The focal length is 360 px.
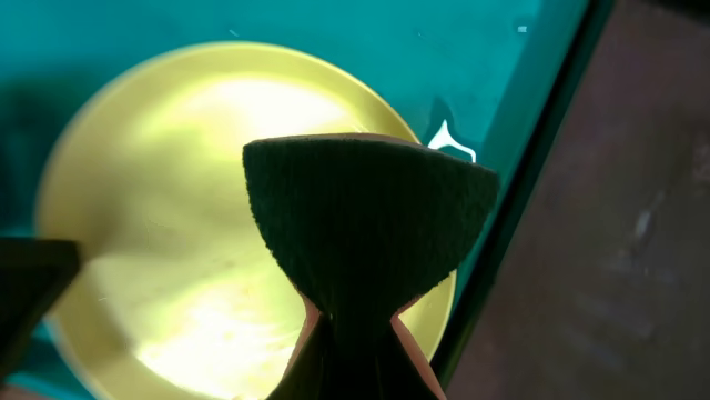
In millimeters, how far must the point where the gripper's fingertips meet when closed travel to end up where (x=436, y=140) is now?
102

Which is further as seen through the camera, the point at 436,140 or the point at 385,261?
the point at 436,140

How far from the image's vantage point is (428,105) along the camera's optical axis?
0.16 m

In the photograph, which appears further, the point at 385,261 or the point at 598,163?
the point at 598,163

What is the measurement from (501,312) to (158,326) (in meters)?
0.17

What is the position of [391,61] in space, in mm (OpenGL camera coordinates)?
(18, 62, -163)

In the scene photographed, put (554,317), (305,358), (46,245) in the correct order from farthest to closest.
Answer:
(554,317) > (46,245) > (305,358)

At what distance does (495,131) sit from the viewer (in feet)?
0.54

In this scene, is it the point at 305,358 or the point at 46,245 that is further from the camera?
the point at 46,245

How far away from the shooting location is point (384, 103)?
16.2 cm

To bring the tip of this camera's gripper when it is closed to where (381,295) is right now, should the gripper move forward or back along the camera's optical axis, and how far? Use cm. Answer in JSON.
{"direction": "back", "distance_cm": 1.9}

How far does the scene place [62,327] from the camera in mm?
164

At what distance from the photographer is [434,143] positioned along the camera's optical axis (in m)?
0.17

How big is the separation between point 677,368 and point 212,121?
25.3 cm

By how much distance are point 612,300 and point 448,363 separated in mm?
85

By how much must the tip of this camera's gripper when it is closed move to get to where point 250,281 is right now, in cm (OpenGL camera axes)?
(-5.0, -0.6, -8.1)

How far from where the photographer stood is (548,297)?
0.17 m

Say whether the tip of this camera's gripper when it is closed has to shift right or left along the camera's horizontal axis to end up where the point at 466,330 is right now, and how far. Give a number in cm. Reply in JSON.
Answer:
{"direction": "right", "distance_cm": 5.6}

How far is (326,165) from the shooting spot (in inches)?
2.89

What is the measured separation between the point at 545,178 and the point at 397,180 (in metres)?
0.12

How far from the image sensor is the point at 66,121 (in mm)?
173

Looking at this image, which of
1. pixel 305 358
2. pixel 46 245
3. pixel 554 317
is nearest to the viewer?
pixel 305 358

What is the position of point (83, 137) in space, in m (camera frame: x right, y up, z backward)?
(-0.123, 0.028, -0.163)

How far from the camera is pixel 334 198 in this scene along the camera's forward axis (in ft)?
0.24

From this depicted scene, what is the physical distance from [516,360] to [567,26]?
15.8 centimetres

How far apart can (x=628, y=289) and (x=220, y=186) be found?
0.20m

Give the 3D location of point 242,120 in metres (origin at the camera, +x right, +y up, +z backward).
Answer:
(-0.051, 0.037, -0.168)
